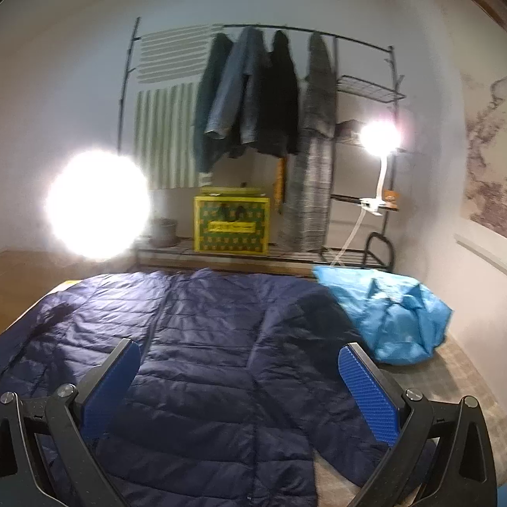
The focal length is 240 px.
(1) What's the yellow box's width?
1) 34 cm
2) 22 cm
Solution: 1
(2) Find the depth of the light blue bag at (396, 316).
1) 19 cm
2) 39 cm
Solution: 2
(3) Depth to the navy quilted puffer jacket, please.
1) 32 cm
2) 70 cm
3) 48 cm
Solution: 1
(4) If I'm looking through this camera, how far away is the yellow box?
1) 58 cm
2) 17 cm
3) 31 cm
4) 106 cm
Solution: 4
